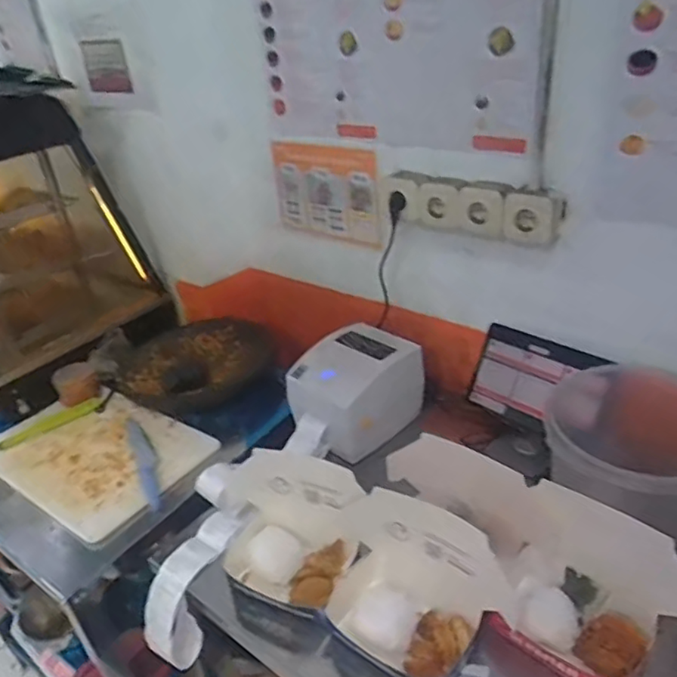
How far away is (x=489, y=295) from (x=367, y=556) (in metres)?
0.54

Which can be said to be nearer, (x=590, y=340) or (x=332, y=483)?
(x=332, y=483)

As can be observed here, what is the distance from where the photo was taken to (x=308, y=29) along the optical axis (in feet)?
3.66

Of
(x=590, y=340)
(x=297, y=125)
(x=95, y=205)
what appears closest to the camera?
(x=590, y=340)

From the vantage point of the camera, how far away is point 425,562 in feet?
2.67

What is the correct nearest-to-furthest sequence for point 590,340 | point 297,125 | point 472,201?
point 472,201 → point 590,340 → point 297,125

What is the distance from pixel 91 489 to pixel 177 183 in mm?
736

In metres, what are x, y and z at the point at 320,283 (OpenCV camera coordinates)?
(-0.042, -0.129, 1.421)

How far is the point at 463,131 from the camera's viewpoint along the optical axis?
1053 mm

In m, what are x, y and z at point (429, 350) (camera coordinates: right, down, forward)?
(0.188, 0.026, 1.242)

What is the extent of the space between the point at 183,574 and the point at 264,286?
28.12 inches

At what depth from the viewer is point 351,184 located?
1.21 m

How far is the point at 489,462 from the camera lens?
0.82 metres

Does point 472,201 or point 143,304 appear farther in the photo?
point 143,304

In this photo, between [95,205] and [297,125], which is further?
[95,205]

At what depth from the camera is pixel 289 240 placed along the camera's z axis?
139.3 cm

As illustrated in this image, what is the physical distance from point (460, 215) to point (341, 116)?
33.2 cm

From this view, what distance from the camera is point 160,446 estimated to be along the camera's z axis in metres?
1.20

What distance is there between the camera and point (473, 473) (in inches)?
33.38

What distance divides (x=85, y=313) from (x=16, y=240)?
0.716 ft

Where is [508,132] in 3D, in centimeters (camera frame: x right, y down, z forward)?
(27.4, -33.1, 96.8)

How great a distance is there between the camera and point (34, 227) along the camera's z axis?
4.322 feet

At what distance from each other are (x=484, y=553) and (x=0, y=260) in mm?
1120
